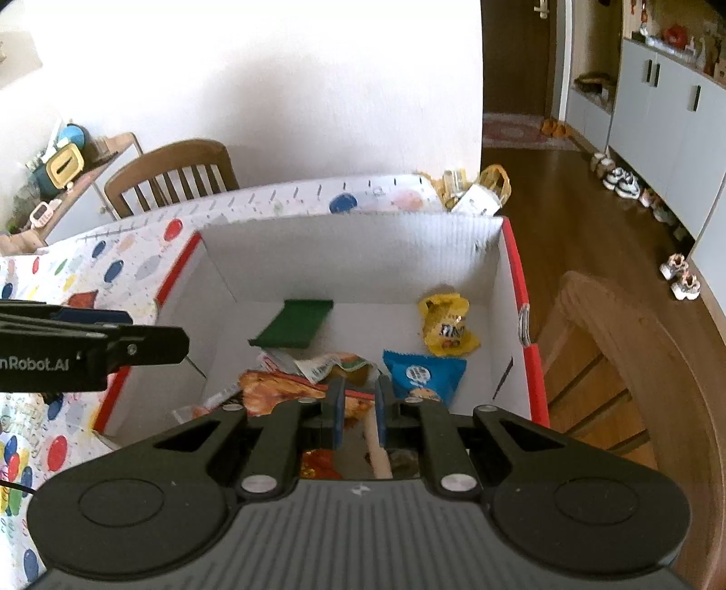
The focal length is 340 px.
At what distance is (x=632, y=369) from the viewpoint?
0.835 feet

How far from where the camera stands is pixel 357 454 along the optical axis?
9.13 inches

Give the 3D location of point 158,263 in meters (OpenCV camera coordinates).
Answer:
(-0.305, -0.060, 0.449)

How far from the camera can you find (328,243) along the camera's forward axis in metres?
0.288

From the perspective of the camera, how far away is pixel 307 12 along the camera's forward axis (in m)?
0.726

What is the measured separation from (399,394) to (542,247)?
1431 mm

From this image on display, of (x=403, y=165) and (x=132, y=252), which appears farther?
(x=403, y=165)

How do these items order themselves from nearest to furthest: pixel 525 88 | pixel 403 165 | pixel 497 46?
1. pixel 403 165
2. pixel 497 46
3. pixel 525 88

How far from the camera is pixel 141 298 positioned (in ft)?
1.328

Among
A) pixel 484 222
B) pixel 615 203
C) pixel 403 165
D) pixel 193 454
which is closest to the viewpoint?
pixel 193 454

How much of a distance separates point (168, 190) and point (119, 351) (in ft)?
3.114

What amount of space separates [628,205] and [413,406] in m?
2.195

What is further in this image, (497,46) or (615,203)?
(497,46)

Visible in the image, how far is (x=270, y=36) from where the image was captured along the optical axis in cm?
78.0

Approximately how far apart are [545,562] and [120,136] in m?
1.514

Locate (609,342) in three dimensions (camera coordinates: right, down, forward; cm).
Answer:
(26.0, 4.2, 28.3)

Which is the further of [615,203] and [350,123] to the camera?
[615,203]

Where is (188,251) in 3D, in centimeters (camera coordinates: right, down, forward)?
(-15.6, -4.7, 28.0)

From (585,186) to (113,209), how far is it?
7.798 feet

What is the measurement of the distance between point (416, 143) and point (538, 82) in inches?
77.23

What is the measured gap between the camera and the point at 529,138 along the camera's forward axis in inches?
80.90

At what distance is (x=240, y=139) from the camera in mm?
1067

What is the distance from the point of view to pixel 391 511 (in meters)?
0.049
